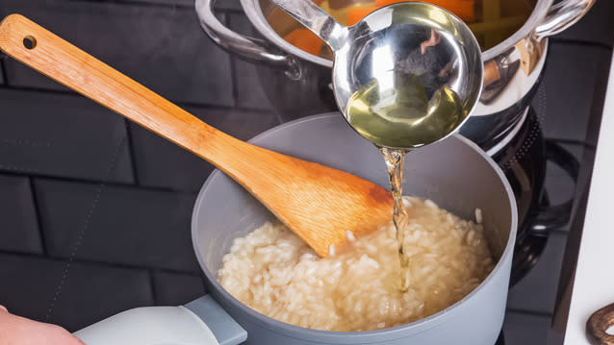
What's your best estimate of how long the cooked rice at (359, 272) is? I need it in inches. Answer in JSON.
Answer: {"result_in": 6.2}
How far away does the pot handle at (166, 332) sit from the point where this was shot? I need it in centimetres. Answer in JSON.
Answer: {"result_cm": 61.7}
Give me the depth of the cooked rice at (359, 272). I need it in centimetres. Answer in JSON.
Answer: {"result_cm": 71.5}
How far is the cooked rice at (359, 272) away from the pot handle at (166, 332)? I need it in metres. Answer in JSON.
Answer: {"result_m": 0.139}
